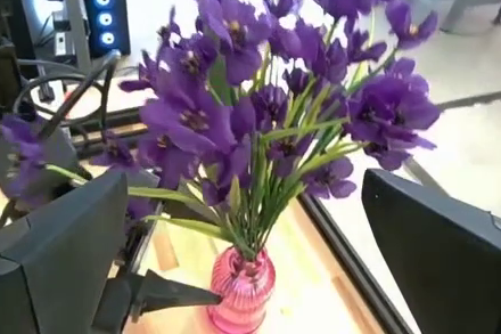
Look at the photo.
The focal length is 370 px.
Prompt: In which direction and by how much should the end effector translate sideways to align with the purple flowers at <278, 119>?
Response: 0.9 inches to the right

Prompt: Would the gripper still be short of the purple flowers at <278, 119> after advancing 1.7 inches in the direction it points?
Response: yes

